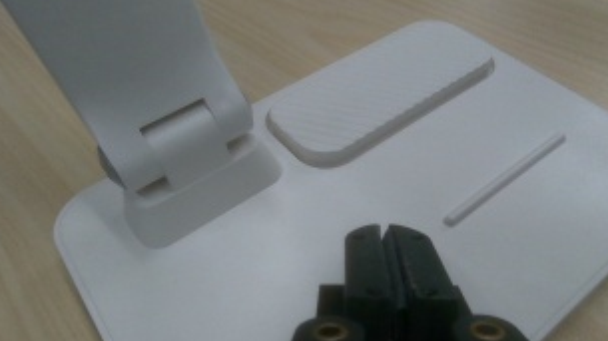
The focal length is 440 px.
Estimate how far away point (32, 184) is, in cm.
16.7
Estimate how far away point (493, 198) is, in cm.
13.0
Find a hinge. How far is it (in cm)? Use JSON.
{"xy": [186, 160], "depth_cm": 11.5}
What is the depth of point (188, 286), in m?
0.117
